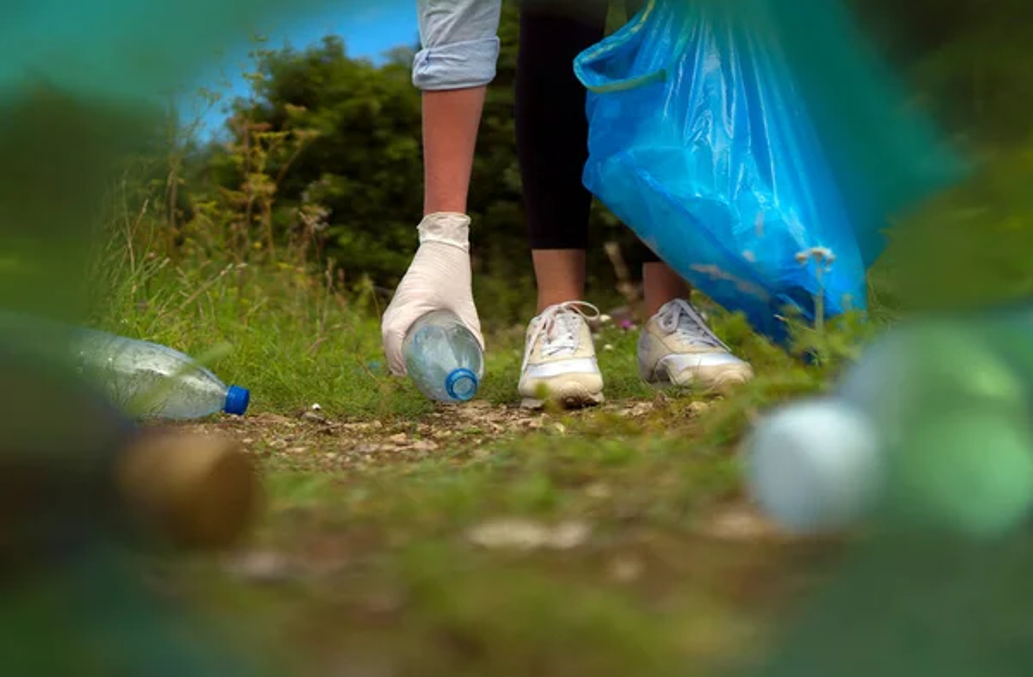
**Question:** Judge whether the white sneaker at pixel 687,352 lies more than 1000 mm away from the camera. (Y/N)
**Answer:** Y.

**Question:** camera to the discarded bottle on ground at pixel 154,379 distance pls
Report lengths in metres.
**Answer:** 1.860 m.

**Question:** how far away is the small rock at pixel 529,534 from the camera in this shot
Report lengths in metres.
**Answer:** 1.154 m.

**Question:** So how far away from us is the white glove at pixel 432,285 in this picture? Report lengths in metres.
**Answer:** 1.918 m.

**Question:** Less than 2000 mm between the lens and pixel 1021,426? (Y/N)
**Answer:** Y.

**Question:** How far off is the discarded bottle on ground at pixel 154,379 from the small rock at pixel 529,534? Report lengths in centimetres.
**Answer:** 81.0 cm.

